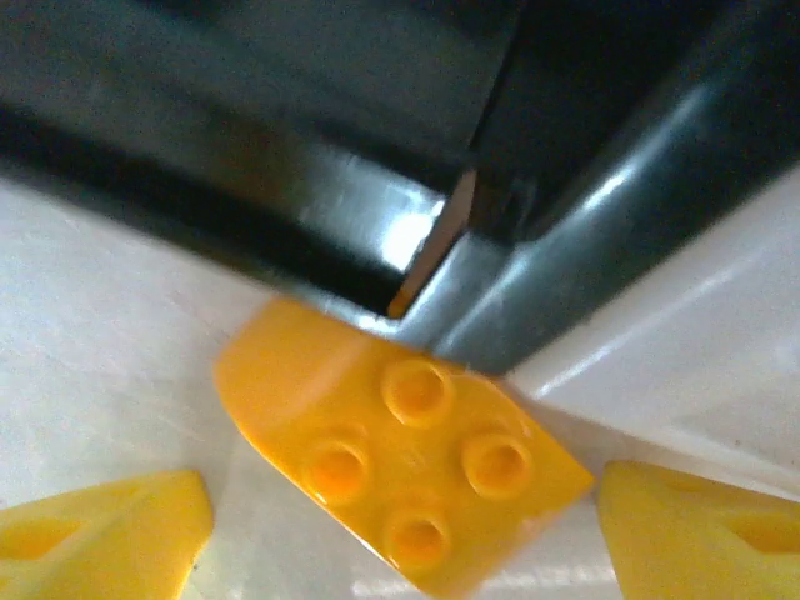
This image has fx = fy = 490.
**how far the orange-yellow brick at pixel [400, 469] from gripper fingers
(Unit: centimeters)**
Something like 1.1cm.

